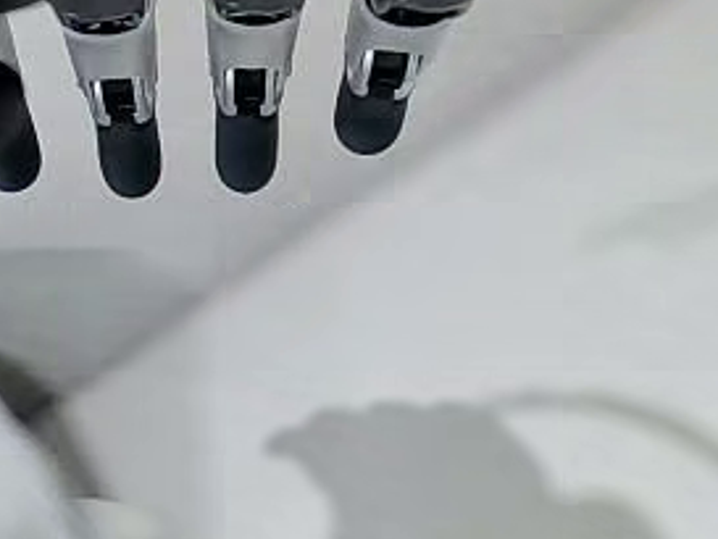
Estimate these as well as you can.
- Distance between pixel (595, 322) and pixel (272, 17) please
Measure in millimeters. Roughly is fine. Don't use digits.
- two hundred forty-three millimetres
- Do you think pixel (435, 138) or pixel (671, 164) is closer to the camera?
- pixel (671, 164)
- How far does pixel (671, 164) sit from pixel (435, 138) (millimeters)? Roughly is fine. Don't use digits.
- one hundred fourteen millimetres
